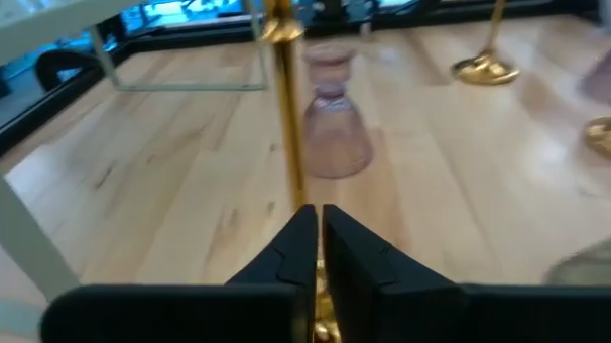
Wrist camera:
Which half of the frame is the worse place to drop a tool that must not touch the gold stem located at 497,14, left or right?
Right.
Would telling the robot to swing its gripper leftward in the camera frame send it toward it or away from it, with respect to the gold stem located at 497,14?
Away from it.
